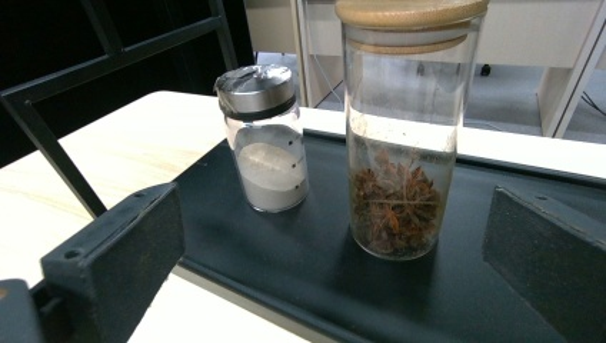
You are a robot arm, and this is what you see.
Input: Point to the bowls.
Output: bowls not found
Input: What's the range from the camera to the star anise jar?
Output: ~15.6 centimeters
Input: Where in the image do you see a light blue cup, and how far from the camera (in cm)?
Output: not in frame
